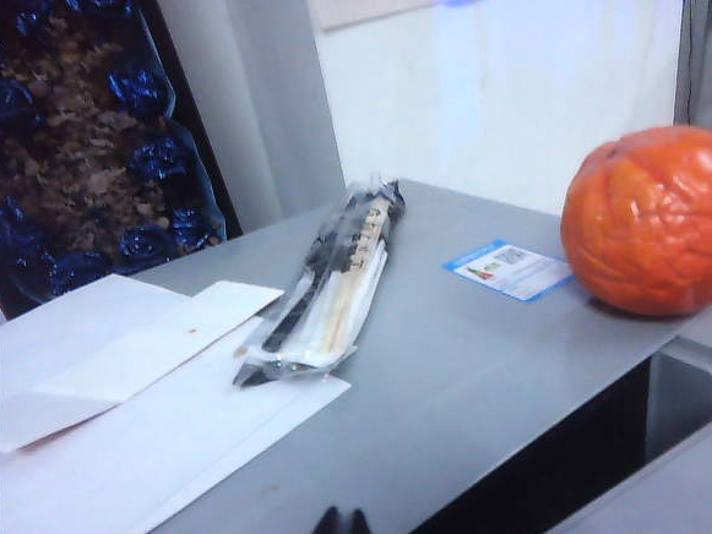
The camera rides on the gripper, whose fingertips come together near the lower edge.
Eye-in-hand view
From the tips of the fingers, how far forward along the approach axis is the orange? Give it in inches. 4.8 inches
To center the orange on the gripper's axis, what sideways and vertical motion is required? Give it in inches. right by 4.0 inches and up by 0.2 inches
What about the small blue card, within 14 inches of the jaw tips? yes
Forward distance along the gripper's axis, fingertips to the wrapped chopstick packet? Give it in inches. 7.3 inches
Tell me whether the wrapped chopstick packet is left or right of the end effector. left
